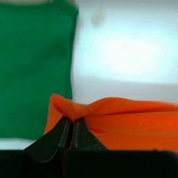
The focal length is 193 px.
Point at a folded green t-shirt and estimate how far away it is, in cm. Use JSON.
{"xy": [1, 66], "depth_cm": 31.1}
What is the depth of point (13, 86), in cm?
31.7
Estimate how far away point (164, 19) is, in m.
0.331
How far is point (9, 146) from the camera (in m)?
0.377
